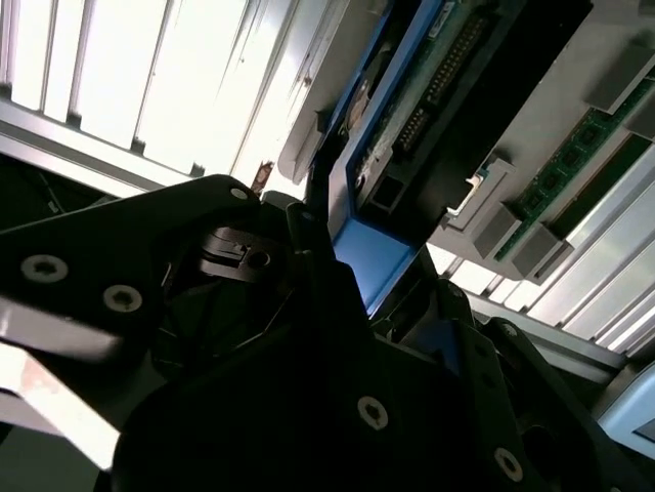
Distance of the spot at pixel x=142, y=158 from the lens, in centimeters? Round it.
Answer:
About 26 cm
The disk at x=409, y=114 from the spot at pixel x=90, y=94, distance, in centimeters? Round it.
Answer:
About 22 cm
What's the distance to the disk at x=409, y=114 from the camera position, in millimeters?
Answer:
About 106 mm
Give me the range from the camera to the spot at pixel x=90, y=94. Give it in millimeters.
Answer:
About 242 mm
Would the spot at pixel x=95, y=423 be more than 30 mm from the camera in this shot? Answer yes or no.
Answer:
Yes
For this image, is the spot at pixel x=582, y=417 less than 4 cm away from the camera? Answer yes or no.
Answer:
No
